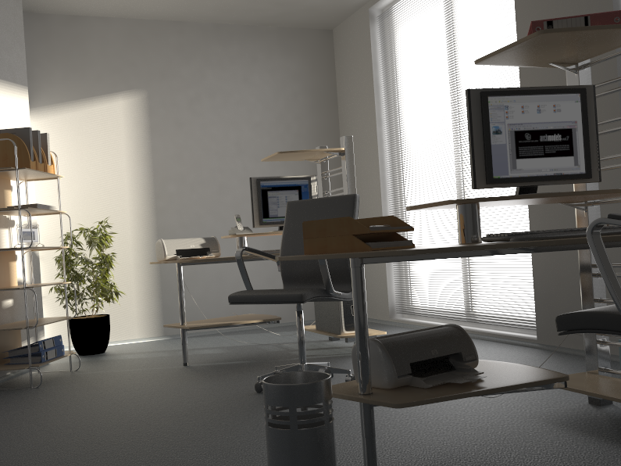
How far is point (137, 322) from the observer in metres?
6.33

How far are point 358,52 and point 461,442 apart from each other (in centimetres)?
487

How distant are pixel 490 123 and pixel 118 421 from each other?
2141mm

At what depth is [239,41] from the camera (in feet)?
22.4

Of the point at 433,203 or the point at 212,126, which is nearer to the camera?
the point at 433,203

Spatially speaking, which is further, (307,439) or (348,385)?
(348,385)

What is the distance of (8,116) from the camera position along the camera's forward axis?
499 centimetres

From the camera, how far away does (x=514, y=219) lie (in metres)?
5.01

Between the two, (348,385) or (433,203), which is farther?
(433,203)

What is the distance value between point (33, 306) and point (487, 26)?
380 cm

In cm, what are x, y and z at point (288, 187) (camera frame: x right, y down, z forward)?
(-17, -34, 522)

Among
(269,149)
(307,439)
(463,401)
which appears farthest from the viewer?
(269,149)

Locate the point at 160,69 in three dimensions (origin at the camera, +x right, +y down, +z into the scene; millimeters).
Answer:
(-1410, -1530, 6524)

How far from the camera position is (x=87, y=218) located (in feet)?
20.4

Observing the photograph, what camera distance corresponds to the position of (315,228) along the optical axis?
236 centimetres

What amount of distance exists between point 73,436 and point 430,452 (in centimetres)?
157

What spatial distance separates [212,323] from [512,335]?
2.08 m

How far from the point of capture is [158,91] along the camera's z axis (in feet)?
21.4

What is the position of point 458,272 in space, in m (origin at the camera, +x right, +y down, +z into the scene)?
(1.16, 0.31, 5.47)

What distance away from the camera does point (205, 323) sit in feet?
15.8

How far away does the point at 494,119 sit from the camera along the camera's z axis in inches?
103

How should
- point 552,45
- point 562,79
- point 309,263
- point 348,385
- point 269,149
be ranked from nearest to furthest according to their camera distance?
point 348,385 < point 552,45 < point 309,263 < point 562,79 < point 269,149

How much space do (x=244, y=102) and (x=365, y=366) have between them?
501cm
